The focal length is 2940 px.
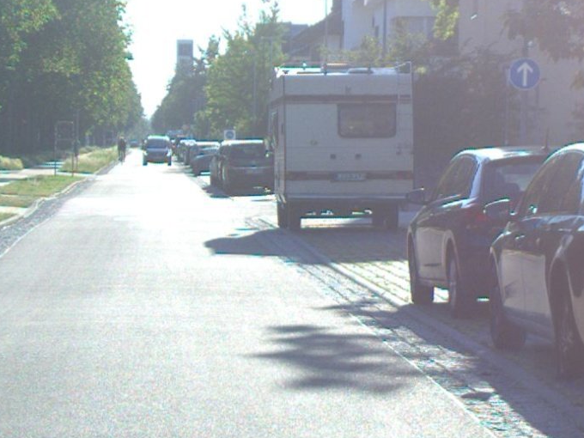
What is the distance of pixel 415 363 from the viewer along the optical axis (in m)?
19.5

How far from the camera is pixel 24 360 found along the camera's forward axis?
19347 millimetres

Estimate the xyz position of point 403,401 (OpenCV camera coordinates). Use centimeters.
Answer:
(63, 103, 1675)

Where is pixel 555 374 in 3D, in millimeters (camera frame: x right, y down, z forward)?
(1671, 980, 18742)

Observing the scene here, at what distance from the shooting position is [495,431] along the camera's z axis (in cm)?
1547

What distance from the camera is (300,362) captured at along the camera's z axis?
752 inches

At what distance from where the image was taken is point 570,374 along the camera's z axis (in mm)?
18638

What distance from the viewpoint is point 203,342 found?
68.8 ft

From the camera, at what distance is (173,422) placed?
50.0 ft

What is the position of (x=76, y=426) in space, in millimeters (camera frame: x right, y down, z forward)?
(-1102, 1055, 15049)

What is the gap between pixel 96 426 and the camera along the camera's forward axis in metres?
15.1

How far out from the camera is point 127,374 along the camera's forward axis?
17.9 m
